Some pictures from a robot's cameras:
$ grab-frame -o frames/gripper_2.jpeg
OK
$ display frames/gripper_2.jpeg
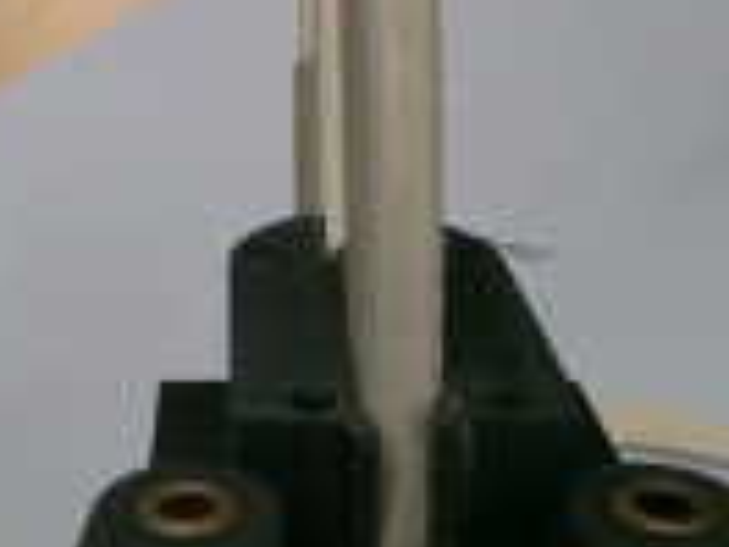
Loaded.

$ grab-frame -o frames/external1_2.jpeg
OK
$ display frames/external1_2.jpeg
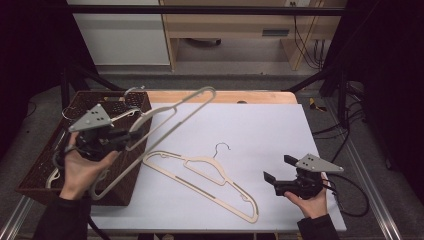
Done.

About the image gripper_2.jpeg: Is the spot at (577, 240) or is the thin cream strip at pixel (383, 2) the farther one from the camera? It would be the spot at (577, 240).
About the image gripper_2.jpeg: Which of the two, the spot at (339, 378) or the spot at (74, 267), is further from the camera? The spot at (74, 267) is further.
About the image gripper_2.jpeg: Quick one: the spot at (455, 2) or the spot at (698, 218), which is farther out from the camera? I think the spot at (455, 2).
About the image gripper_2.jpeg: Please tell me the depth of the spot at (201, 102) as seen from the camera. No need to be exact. It's about 51 cm away.
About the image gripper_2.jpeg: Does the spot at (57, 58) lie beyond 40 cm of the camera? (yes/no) Yes.
